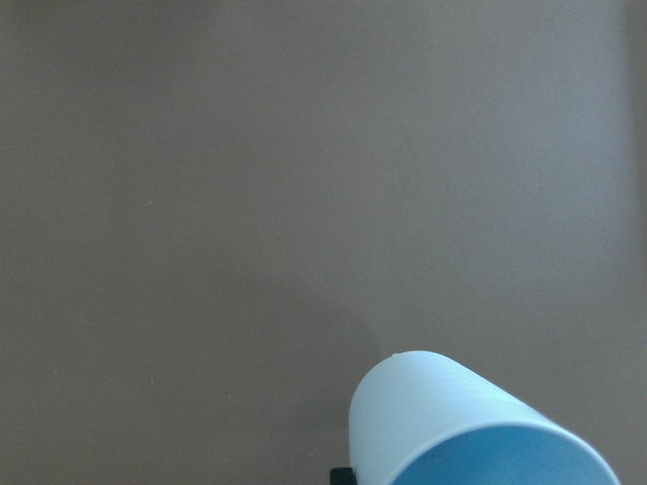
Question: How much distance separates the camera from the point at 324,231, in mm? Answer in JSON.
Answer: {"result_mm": 234}

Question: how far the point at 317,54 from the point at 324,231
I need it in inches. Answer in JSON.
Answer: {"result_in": 3.6}

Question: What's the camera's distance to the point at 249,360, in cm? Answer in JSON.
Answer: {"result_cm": 22.1}

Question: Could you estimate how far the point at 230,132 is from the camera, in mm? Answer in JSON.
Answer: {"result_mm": 226}

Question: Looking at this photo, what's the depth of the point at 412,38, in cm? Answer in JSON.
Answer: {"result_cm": 25.2}

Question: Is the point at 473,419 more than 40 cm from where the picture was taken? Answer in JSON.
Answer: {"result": false}

